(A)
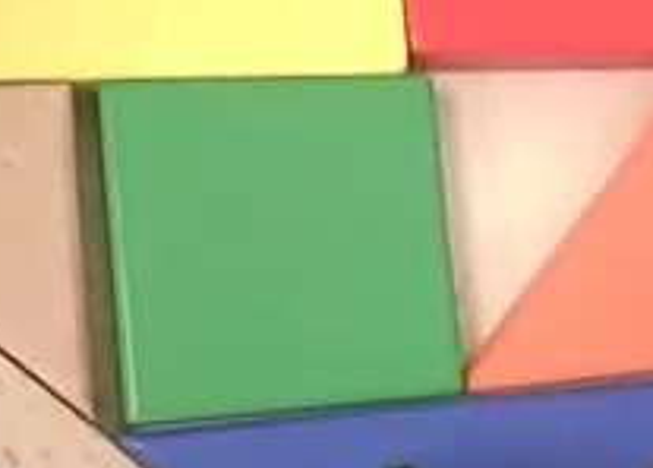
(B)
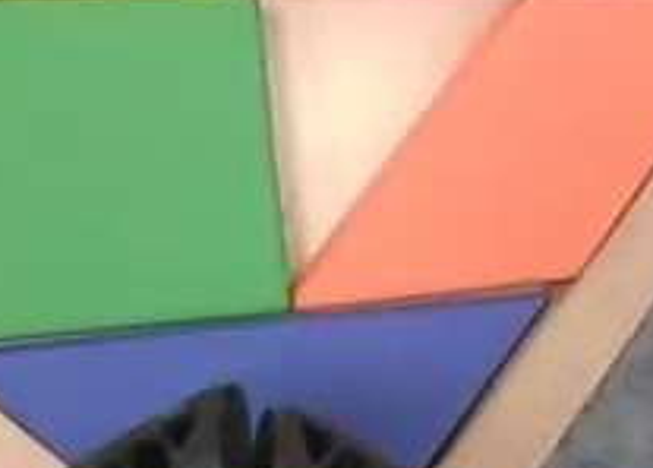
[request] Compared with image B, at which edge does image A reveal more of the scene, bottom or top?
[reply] top
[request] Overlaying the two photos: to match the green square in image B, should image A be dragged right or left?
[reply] left
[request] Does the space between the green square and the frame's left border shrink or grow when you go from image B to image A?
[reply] grow
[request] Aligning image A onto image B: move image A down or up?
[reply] up
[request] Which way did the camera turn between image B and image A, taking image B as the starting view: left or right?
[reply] left
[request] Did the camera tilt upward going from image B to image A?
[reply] yes
